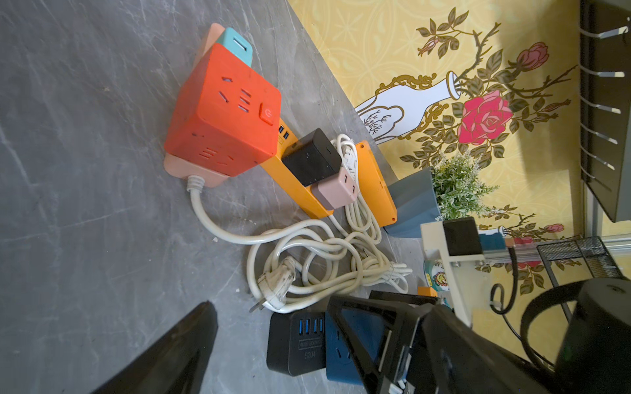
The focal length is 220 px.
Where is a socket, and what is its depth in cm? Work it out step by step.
Position in the image: (296, 344)
Opposite edges: (268, 343), (325, 343)
Size in pixels = 325 - 268 = 57 px
True size ≈ 5.7 cm
Distance from the camera = focal length × true size / size in pixels = 220 × 5.7 / 57 = 22.0 cm
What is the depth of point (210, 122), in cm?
13.2
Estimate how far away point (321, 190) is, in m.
0.270
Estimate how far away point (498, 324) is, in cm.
71.5
